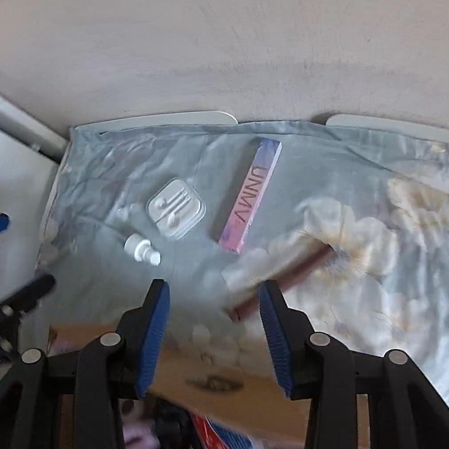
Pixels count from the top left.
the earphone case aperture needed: 61 millimeters
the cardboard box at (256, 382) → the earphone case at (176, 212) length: 199 millimeters
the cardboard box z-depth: 208 millimeters
